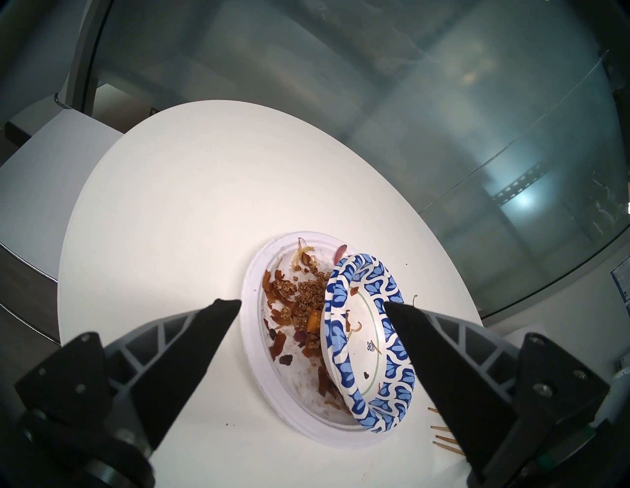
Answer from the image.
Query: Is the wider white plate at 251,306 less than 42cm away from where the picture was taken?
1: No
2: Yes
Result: 2
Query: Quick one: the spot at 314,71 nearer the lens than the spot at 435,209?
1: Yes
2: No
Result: 1
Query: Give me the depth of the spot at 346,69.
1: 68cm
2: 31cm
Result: 1
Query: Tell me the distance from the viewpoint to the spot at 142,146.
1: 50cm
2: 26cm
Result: 2
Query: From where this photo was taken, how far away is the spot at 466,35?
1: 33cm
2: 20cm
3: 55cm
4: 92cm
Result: 3
